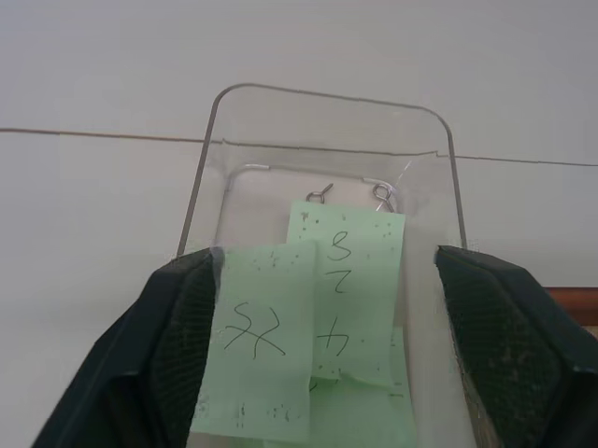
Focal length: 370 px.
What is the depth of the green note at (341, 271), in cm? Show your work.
Actual span ≈ 8.5 cm
Edges: (333, 378), (347, 207)
Span in the image = sqrt((347 - 333)^2 + (378 - 207)^2) = 172 px
Distance = focal length * actual span / span in the image = 370 * 8.5 / 172 = 18.3 cm
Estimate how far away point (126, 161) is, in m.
0.21
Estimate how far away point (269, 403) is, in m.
0.15
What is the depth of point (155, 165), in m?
0.22
